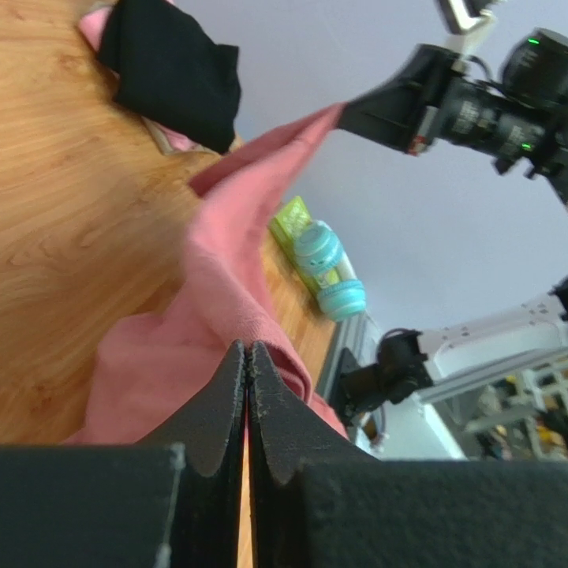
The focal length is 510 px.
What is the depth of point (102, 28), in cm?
65.6
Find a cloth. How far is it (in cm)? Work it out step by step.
Location: (177, 69)
Endpoints: (103, 33), (240, 100)
Span in pixels = sqrt((240 - 103)^2 + (100 - 33)^2) = 153 px
Real span: about 20.7 cm
Depth = focal length * real span / span in pixels = 510 * 20.7 / 153 = 69.0 cm
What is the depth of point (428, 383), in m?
0.749
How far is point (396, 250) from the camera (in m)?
1.020
